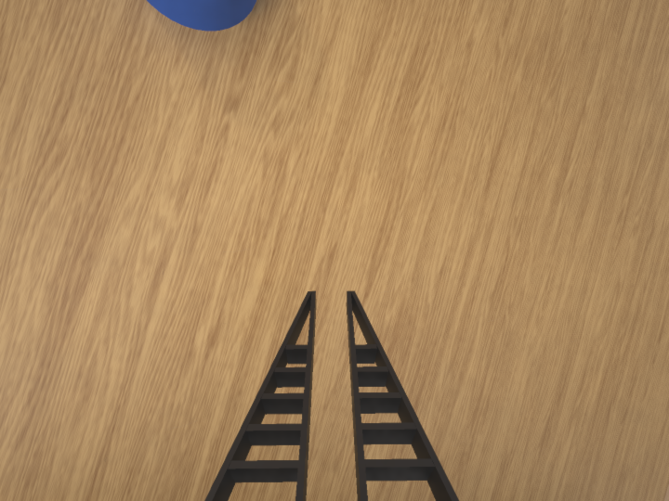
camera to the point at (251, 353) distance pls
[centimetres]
Depth: 26.3 cm.

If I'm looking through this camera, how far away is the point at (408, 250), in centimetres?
I'd say 30.9 cm.

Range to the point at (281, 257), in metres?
It's roughly 0.265 m from the lens.

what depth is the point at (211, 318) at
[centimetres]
That's 25.0 cm.

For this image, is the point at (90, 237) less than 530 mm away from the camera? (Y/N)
Y

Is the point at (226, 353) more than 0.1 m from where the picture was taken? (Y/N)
Y

